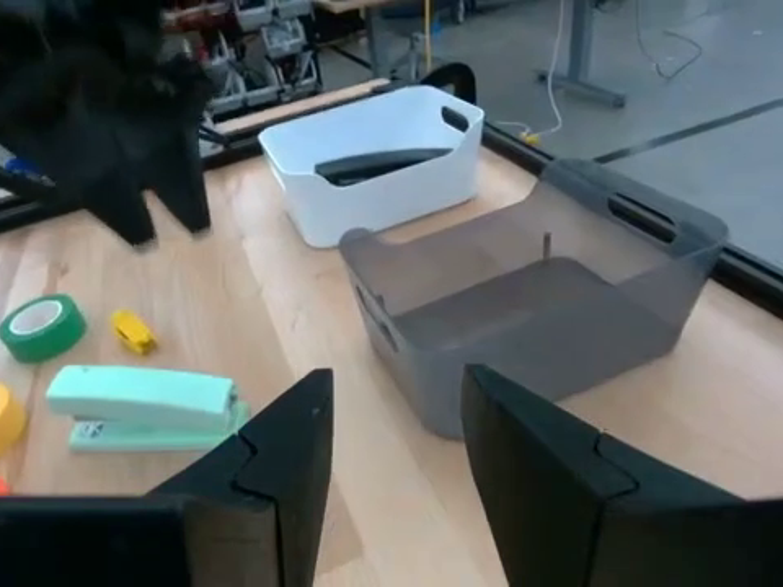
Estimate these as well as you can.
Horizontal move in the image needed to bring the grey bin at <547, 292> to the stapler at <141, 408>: left.
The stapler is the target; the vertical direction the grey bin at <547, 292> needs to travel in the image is down.
